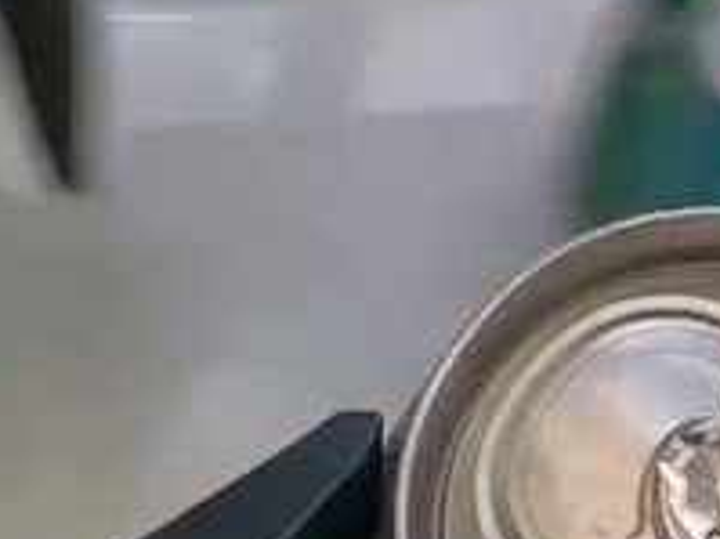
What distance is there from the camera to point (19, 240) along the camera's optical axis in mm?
356

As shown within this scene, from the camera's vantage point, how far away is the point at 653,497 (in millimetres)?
89

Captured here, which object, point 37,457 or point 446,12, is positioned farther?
point 446,12

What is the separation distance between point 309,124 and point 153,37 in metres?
0.06

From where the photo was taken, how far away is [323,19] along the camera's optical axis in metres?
0.41

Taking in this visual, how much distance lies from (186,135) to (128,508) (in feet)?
0.40

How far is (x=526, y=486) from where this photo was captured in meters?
0.09

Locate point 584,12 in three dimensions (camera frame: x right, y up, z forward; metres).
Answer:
(0.083, 0.095, 0.427)

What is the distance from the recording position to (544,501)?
0.09 metres

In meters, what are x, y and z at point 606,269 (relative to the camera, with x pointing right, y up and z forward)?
(0.021, 0.000, 0.098)

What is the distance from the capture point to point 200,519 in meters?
0.09

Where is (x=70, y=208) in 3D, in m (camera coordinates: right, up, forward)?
(-0.081, 0.018, 0.363)

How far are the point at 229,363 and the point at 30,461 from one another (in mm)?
55

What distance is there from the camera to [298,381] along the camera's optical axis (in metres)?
0.34

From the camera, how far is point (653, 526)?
88 mm

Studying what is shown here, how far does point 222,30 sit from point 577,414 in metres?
0.33

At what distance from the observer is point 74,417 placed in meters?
0.33

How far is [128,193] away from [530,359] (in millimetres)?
284

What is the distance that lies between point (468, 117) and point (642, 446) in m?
0.31
